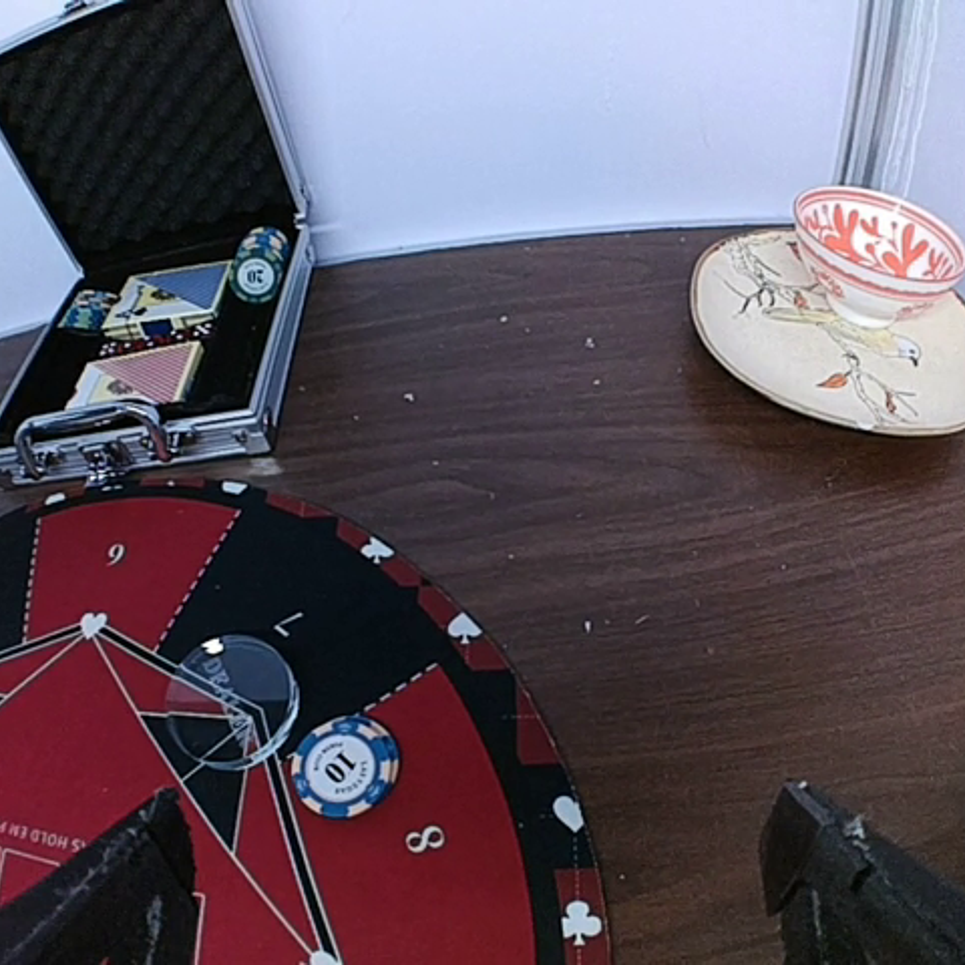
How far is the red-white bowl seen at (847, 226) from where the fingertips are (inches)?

17.6

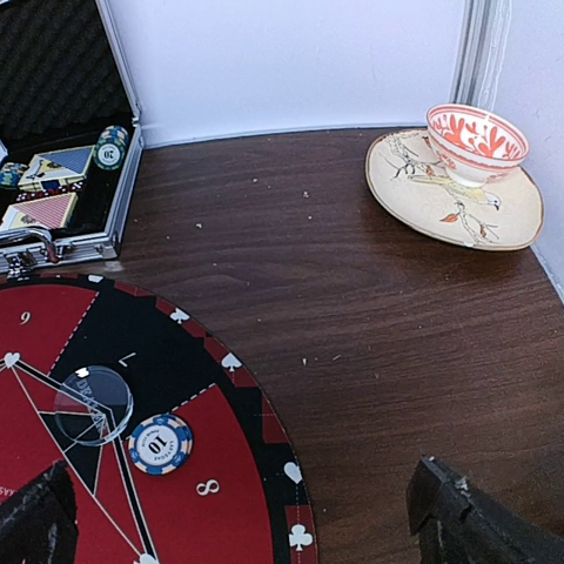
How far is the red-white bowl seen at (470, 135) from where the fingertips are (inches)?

17.6

